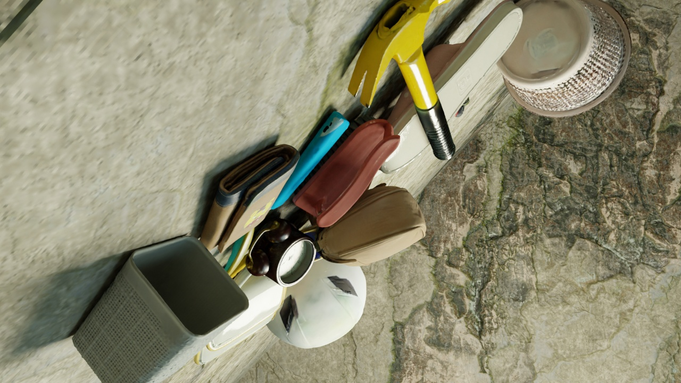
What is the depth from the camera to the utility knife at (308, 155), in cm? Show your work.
Opposite edges: (343, 116), (270, 208)
Physical size across the line of sight ≈ 13.2 cm
Size in pixels = √((343 − 270)² + (208 − 116)²) = 117 px
Focal length ≈ 490 px
Distance = focal length × physical size / size in pixels = 490 × 13.2 / 117 = 55.3 cm
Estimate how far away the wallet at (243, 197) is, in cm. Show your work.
Opposite edges: (283, 144), (218, 251)
Physical size across the line of sight ≈ 12.1 cm
Size in pixels = √((283 − 218)² + (251 − 144)²) = 125 px
Distance = focal length × physical size / size in pixels = 490 × 12.1 / 125 = 47.4 cm
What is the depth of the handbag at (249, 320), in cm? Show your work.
Opposite edges: (246, 270), (198, 364)
Physical size across the line of sight ≈ 15.6 cm
Size in pixels = √((246 − 198)² + (364 − 270)²) = 106 px
Distance = focal length × physical size / size in pixels = 490 × 15.6 / 106 = 72.1 cm
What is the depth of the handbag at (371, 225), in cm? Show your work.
Opposite edges: (321, 255), (418, 204)
Physical size across the line of sight ≈ 15.8 cm
Size in pixels = √((418 − 321)² + (255 − 204)²) = 110 px
Distance = focal length × physical size / size in pixels = 490 × 15.8 / 110 = 70.4 cm
